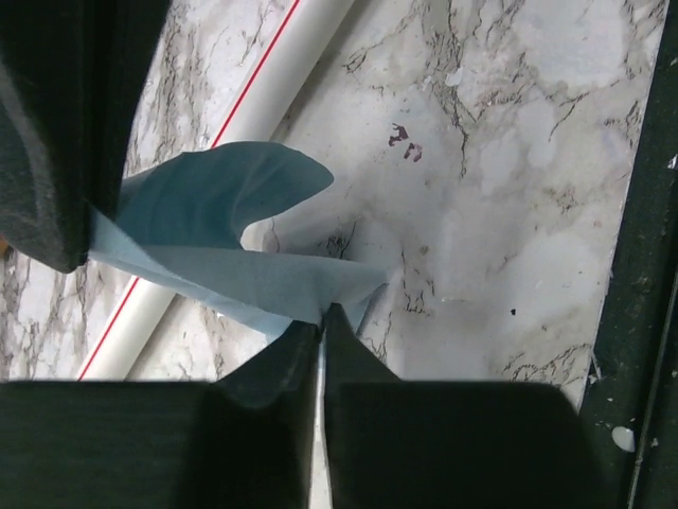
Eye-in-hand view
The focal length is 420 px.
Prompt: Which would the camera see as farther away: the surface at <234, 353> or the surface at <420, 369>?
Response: The surface at <234, 353> is the more distant one.

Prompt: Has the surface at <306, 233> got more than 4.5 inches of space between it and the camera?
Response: Yes.

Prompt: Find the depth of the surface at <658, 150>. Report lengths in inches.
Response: Its depth is about 5.8 inches.

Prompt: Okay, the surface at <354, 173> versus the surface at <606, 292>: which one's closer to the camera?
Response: The surface at <606, 292>.

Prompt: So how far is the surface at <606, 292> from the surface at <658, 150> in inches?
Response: Roughly 2.1 inches in a straight line.

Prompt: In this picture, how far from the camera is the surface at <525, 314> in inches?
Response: 6.4 inches, roughly.

